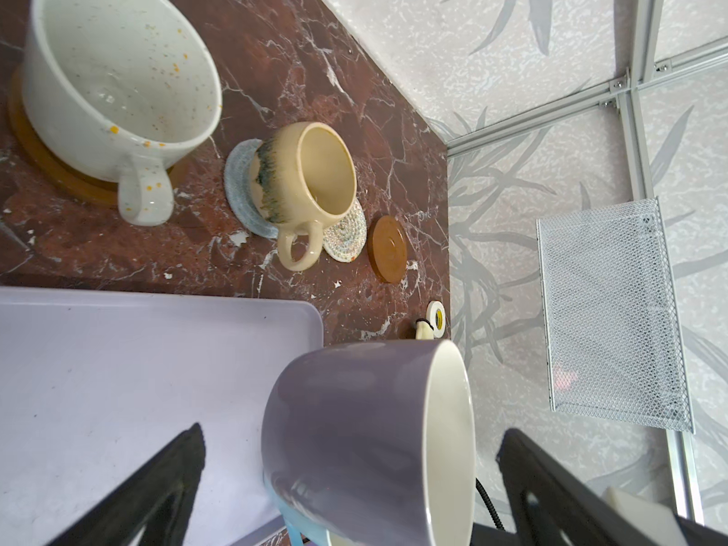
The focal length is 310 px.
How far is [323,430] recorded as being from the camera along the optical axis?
0.436 ft

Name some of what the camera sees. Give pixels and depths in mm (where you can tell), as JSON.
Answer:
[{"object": "amber coaster", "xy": [57, 169], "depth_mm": 199}, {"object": "cream-yellow cup", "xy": [308, 180]}, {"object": "tray", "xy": [57, 378], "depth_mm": 197}, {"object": "speckled white cup", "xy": [118, 85], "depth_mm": 225}, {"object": "grey-blue coaster", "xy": [241, 189], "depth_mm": 317}]

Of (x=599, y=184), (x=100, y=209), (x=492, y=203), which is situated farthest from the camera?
(x=492, y=203)

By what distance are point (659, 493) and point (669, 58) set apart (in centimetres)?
74.4

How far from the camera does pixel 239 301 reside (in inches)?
11.77

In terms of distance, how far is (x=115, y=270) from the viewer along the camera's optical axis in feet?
0.756

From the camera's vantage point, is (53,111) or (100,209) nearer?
(53,111)

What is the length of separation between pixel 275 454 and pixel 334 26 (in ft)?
1.807

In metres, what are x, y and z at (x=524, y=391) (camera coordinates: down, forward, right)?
(0.247, 0.701, 0.357)

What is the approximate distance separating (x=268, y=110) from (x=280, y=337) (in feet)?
0.825

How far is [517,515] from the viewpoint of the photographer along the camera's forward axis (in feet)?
0.283

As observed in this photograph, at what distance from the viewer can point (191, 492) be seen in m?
0.086

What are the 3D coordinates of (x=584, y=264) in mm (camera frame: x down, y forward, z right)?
(-16, 656, 455)

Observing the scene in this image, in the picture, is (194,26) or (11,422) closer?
(11,422)

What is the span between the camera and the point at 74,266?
0.211 meters

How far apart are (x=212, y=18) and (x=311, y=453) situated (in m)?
0.393

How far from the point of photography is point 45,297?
0.633ft

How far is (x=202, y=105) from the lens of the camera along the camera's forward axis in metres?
0.209
